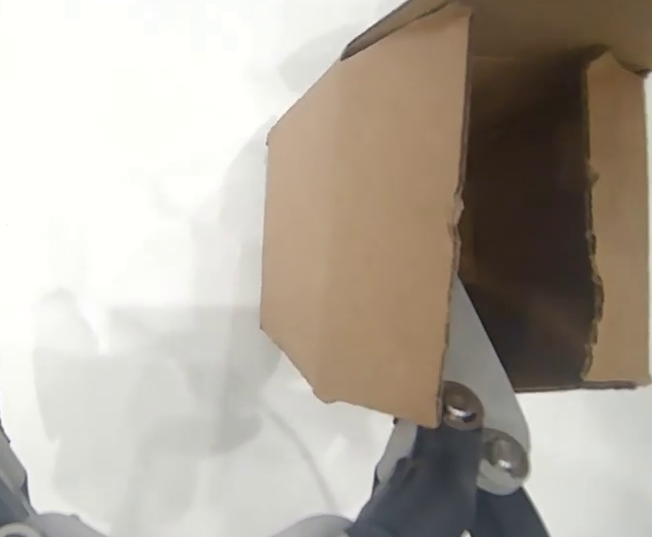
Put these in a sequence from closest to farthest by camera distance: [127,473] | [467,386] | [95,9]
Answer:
[467,386]
[127,473]
[95,9]

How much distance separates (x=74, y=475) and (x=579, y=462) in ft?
0.63

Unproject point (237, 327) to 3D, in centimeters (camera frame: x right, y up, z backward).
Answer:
(-3.3, -2.3, -18.1)

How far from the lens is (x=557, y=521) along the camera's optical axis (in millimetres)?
203

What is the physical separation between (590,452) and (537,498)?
0.03 metres

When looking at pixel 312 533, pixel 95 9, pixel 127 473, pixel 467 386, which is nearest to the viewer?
pixel 312 533

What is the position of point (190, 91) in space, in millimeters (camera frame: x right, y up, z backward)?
(-57, 77, -195)

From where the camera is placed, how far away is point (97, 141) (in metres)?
0.18

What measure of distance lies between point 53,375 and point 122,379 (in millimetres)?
26

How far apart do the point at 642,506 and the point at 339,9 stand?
0.803ft

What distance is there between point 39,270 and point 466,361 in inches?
5.81

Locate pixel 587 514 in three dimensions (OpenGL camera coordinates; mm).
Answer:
(98, -94, -208)

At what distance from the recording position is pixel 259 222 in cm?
19.2

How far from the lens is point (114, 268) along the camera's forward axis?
0.558 ft

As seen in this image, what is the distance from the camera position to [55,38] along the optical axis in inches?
7.12

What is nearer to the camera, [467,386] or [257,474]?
[467,386]

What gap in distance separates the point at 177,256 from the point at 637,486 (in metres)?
0.20

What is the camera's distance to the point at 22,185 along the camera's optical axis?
16.5 cm

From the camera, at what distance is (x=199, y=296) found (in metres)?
0.18

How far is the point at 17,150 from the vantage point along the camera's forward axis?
167 mm

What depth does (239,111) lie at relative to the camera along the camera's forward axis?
0.20m

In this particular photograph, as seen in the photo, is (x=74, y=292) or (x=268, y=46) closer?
(x=74, y=292)
